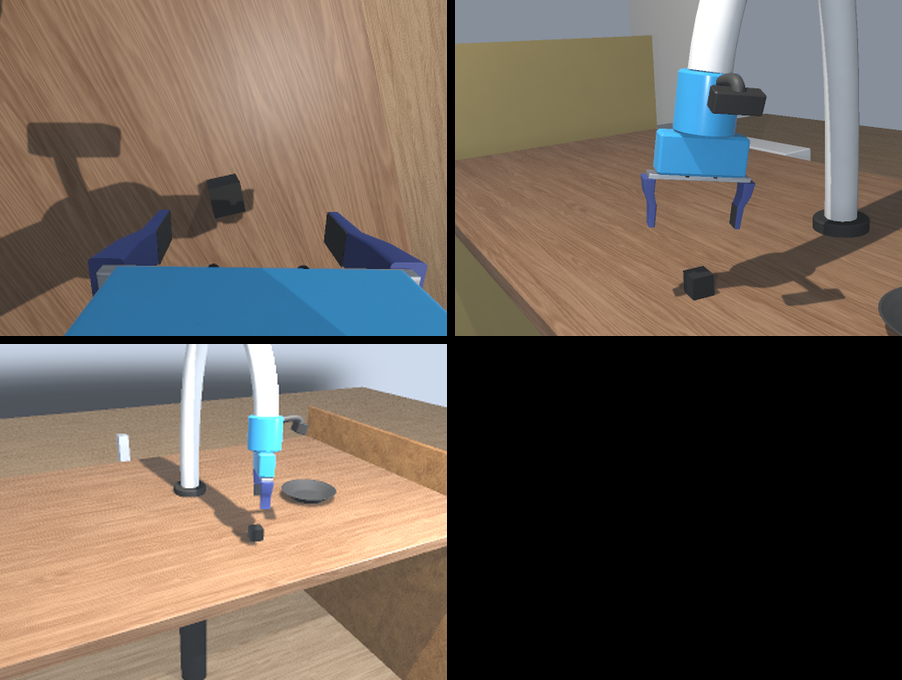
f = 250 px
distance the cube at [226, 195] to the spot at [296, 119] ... 101 millimetres.
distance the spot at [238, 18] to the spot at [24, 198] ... 249 millimetres.
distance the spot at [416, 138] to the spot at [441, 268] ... 713 millimetres.
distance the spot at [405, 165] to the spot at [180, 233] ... 1143 millimetres.
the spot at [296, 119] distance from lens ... 243 millimetres.
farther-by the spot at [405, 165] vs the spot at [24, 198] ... 815 millimetres.
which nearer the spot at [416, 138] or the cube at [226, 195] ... The cube at [226, 195].
